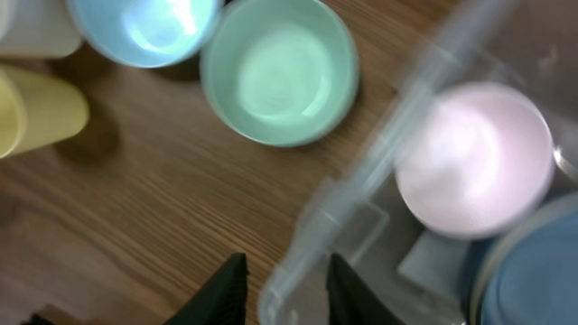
Getting the container at <517, 51> to the blue bowl at <147, 32> means moving it which way on screen, right or left?
[A] right
[B] left
[B] left
Which way must the container at <517, 51> move to reach the pale green bowl at <280, 69>, left or right?
[A] left
[B] right
[A] left
